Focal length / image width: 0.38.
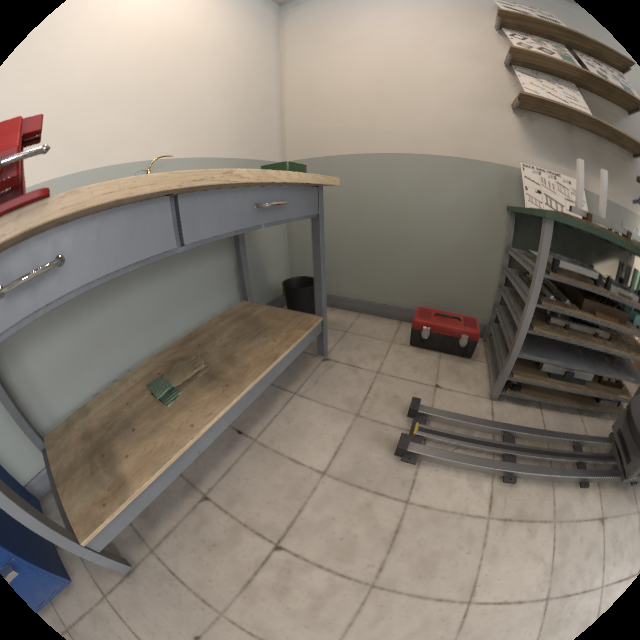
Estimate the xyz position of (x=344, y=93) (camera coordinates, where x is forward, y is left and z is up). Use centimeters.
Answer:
(108.8, -15.6, 143.8)

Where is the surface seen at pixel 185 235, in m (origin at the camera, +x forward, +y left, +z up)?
(0.468, 0.298, 0.188)

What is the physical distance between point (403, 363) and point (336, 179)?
95.8cm

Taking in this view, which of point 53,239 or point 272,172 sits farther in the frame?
point 272,172

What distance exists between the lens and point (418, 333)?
51.49 inches

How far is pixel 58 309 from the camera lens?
0.541m

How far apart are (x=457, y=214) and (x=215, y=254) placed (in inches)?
54.62

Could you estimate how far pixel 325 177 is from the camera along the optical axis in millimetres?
840

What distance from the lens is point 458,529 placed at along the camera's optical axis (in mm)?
474

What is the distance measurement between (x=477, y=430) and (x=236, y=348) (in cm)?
106.9

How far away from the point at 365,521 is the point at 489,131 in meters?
1.857

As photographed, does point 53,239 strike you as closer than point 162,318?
Yes

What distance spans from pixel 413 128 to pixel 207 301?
1.545 m

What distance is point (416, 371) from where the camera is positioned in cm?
117.5

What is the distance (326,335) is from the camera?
4.233 feet

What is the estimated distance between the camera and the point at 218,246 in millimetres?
1237

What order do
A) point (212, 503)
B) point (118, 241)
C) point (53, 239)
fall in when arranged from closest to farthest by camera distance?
point (53, 239), point (118, 241), point (212, 503)

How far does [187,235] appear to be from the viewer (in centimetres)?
47.3

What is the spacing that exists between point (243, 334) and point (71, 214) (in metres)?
0.906

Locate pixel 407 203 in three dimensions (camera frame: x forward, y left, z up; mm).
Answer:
(1290, -521, 693)

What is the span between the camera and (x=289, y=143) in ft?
4.657

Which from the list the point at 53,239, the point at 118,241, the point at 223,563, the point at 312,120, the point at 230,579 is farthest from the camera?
the point at 312,120

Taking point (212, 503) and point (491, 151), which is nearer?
point (212, 503)
